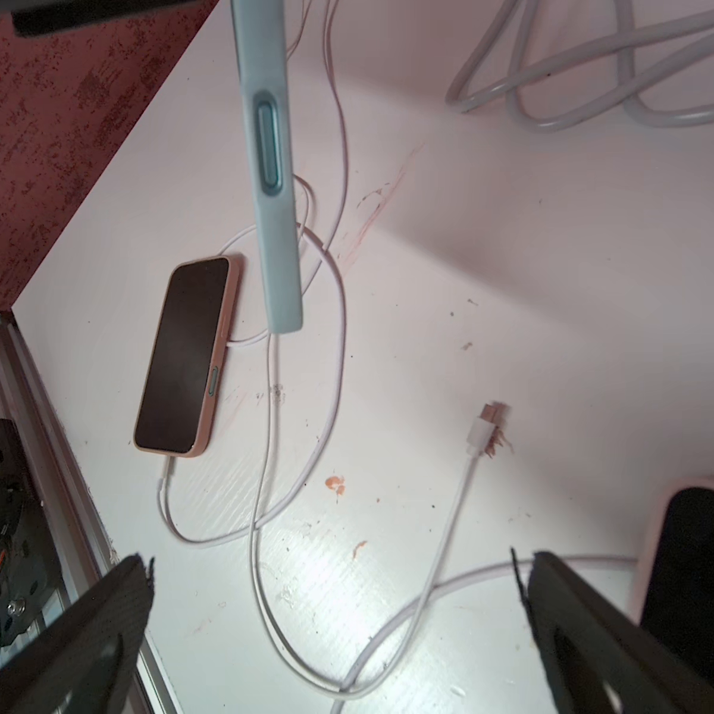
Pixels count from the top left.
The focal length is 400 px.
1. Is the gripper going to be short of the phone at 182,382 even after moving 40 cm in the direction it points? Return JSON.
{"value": false}
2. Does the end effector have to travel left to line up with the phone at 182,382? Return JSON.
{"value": true}
